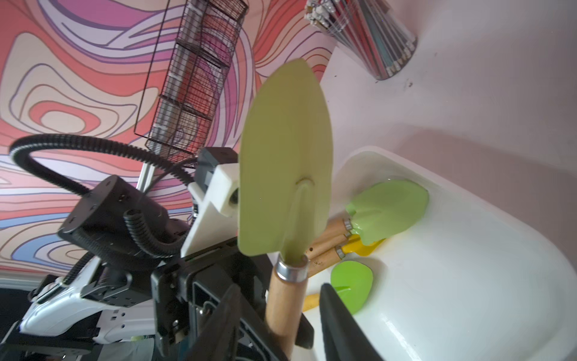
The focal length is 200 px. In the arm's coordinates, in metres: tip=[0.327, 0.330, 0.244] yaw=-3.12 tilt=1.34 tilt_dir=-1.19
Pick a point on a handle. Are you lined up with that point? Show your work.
Handle: at (317, 248)
Going straight down, the gripper lands at: (476, 328)
Gap right in the image ≈ -0.154 m
Gap up in the image ≈ 0.112 m
Image right, in the arm's axes = (cos(yaw), sin(yaw)) = (cos(-3.12), sin(-3.12)) = (-1.000, -0.022)
Image up, in the arm's axes = (-sin(yaw), cos(yaw)) = (0.022, -1.000)
Move = gap right × image right + gap up × image up = -0.154 × (-1.000, -0.022) + 0.112 × (0.022, -1.000) = (0.156, -0.109) m
Goal = tip + move = (0.327, 0.330) + (0.156, -0.109) = (0.483, 0.221) m
Distance to move = √(0.156² + (-0.109)²) = 0.190 m
Lined up (within 0.02 m)? 0.190 ≥ 0.02, so no
